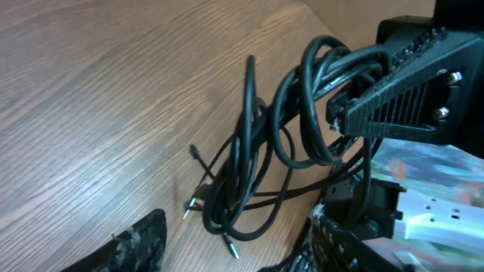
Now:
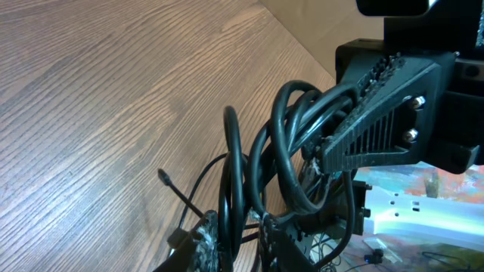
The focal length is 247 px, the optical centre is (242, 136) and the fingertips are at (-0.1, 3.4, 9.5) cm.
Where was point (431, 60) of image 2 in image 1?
[476, 35]
